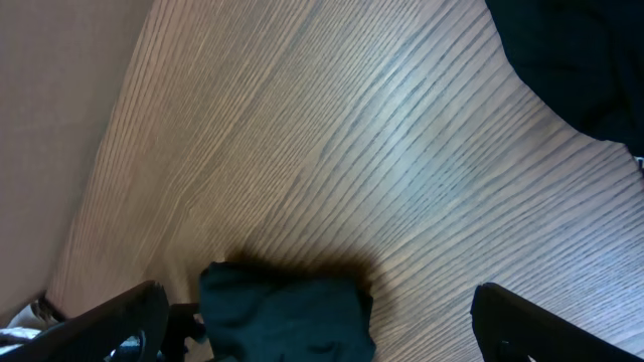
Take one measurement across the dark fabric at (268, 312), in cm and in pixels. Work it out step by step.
Actual size ≈ 18.4 cm
Edges: (201, 312), (369, 312)
Size in pixels = 369 - 201 = 168 px
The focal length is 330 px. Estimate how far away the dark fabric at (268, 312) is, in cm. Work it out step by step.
Depth = focal length · actual size / size in pixels = 330 · 18.4 / 168 = 36.1 cm
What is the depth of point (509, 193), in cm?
26.2
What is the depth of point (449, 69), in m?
0.257
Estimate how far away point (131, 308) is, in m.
0.078
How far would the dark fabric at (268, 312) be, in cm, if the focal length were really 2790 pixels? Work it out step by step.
Depth = focal length · actual size / size in pixels = 2790 · 18.4 / 168 = 305.6 cm
